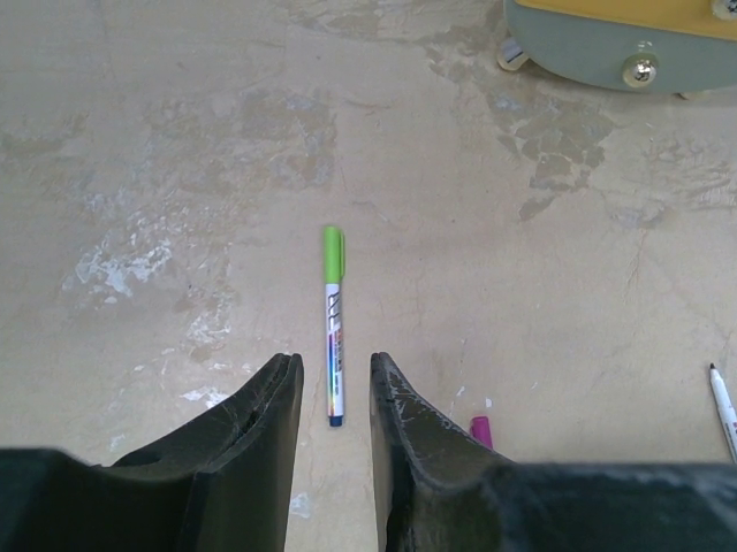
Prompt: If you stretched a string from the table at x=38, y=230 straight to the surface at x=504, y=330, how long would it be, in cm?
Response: Approximately 34.7 cm

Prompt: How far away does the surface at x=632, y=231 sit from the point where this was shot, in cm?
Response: Approximately 39.1 cm

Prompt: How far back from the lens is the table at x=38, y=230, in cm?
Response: Approximately 35.0 cm

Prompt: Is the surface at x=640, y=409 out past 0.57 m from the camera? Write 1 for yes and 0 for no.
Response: 0

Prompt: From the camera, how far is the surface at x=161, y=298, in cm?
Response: Approximately 35.1 cm

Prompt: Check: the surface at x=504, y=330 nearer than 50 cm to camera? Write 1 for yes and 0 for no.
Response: 1

